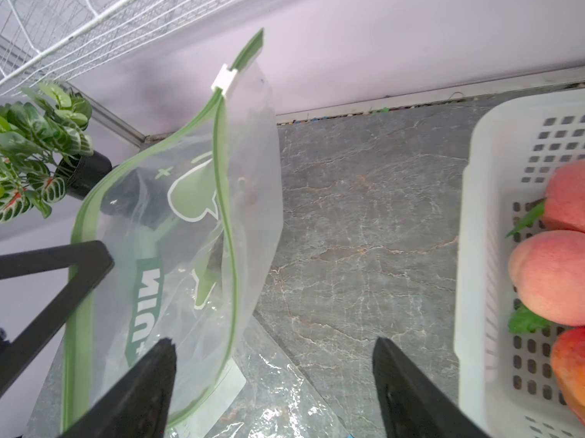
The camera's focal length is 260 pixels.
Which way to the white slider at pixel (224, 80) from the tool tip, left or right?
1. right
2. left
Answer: 2.
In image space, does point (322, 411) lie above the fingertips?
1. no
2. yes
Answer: 1.
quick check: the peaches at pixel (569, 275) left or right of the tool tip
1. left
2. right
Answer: 2.
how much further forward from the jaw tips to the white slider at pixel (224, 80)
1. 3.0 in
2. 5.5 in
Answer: 1.
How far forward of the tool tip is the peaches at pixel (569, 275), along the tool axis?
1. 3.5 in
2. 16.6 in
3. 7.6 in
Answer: 1.
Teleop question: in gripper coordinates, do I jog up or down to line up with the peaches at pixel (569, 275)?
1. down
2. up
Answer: 1.
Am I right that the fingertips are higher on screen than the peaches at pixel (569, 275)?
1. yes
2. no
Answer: 2.
